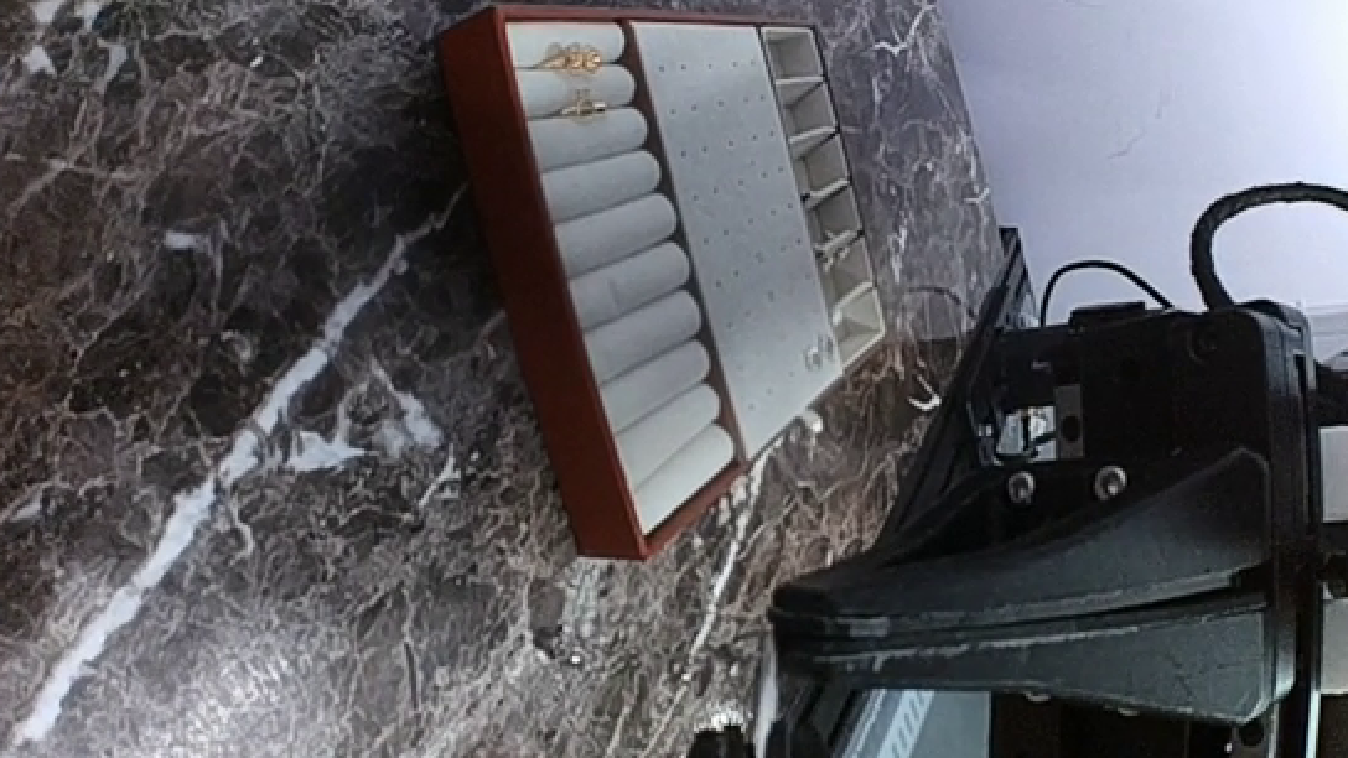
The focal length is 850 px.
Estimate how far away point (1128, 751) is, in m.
0.146
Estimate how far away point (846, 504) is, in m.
0.399
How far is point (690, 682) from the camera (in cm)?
27.5
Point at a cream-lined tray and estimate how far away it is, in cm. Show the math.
Position in the image: (657, 159)
Edge pixels: (619, 13), (738, 473)
Span in the image = sqrt((738 - 619)**2 + (473 - 13)**2) = 475 px
Real span ~ 15.3 cm
Distance = focal length * real span / span in the image = 850 * 15.3 / 475 = 27.4 cm
